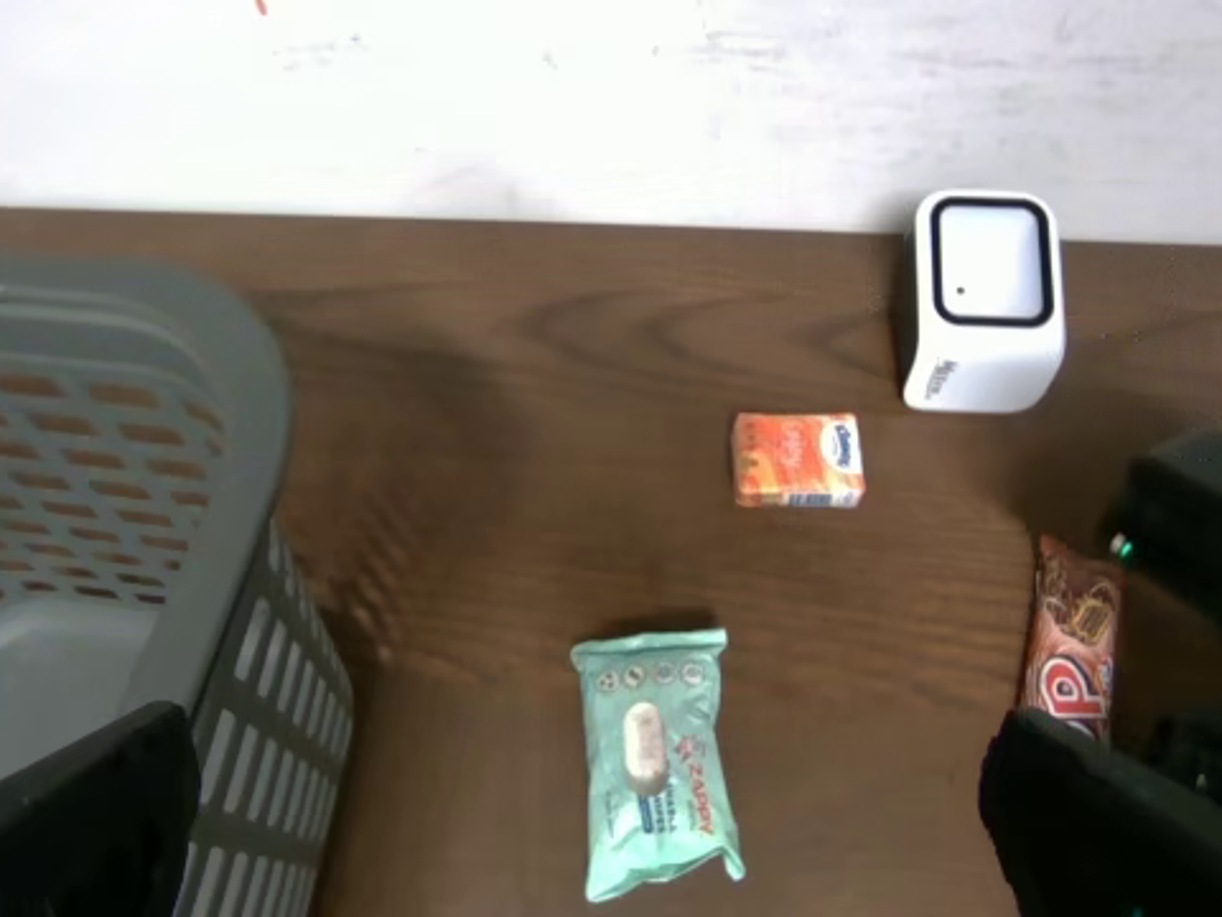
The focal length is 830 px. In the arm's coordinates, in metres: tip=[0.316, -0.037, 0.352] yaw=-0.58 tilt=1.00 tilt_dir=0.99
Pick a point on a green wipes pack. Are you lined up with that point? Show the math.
Green wipes pack: at (660, 803)
Going straight down, the gripper lands at: (577, 909)
Gap right in the image ~ 0.039 m
Gap up in the image ~ 0.044 m
Image right, in the arm's axes = (cos(yaw), sin(yaw)) = (cos(-0.58), sin(-0.58)) = (0.836, -0.548)
Image up, in the arm's axes = (-sin(yaw), cos(yaw)) = (0.548, 0.836)
Move = gap right * image right + gap up * image up = 0.039 * (0.836, -0.548) + 0.044 * (0.548, 0.836) = (0.057, 0.015) m
Goal = tip + move = (0.316, -0.037) + (0.057, 0.015) = (0.373, -0.022) m
Length of the move = sqrt(0.057**2 + 0.015**2) = 0.059 m
Lined up (within 0.02 m)? 0.059 >= 0.02, so no
